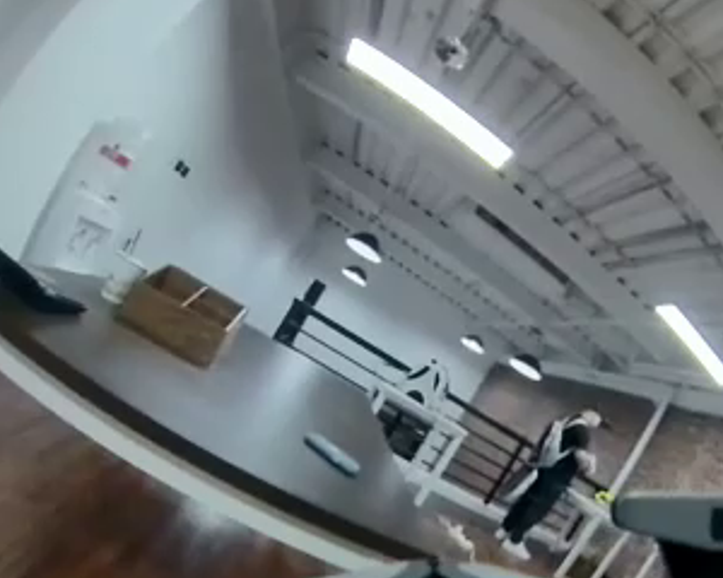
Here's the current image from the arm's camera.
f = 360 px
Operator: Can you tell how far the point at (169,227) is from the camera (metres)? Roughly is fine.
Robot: Roughly 3.21 metres from the viewpoint.
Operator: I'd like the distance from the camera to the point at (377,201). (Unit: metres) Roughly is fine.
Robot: The camera is 5.14 metres from the point at (377,201).
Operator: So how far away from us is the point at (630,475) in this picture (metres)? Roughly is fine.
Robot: Its depth is about 3.29 metres.
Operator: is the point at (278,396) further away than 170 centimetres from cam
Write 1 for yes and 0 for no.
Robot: 0
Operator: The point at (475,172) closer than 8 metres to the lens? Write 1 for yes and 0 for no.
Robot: 1
